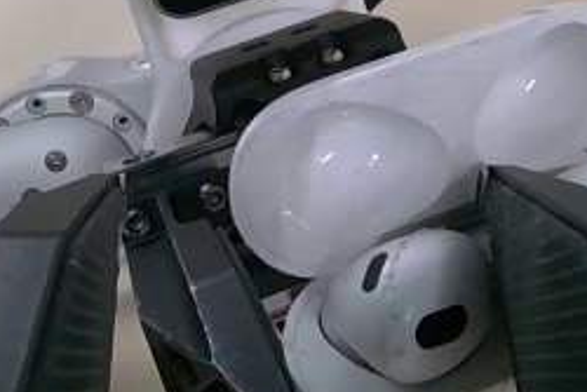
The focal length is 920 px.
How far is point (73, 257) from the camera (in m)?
0.08
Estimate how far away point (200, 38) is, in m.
0.19
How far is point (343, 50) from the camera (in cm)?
18.0
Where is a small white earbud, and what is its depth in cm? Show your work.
Position in the image: (405, 313)
Endpoints: (357, 362), (475, 244)
Apparent size = sqrt((475 - 357)**2 + (362 - 244)**2) = 167 px
Actual size ~ 1.8 cm
Depth = focal length * actual size / apparent size = 920 * 1.8 / 167 = 9.9 cm
